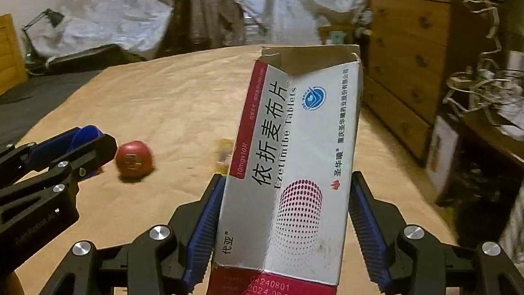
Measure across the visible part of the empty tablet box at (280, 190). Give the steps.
True size: about 5.0 cm
Edge pixels: (226, 182), (349, 201)
Apparent size = sqrt((349 - 226)^2 + (201 - 182)^2) = 124 px
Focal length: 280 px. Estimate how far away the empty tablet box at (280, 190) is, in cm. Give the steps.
Distance from the camera = focal length * true size / apparent size = 280 * 5.0 / 124 = 11.3 cm
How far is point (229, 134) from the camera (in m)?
0.627
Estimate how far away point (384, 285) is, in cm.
6.3
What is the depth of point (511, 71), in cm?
87.0
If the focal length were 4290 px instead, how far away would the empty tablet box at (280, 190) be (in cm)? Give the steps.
Distance from the camera = focal length * true size / apparent size = 4290 * 5.0 / 124 = 173.0 cm
